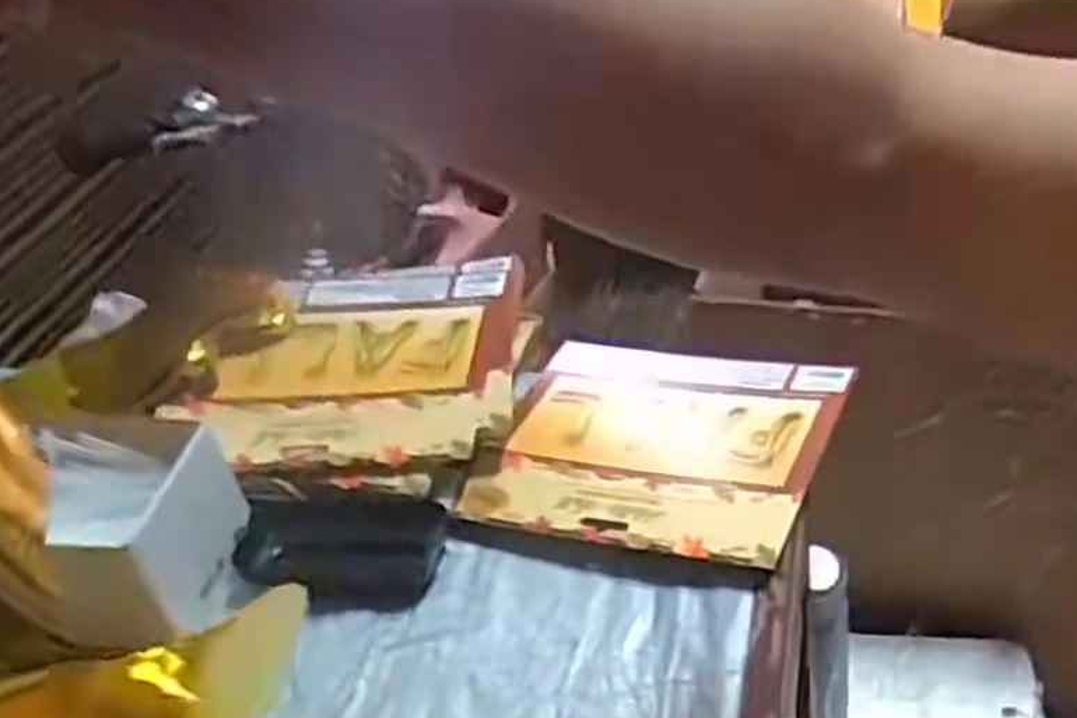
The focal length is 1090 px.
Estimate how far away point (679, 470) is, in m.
0.596
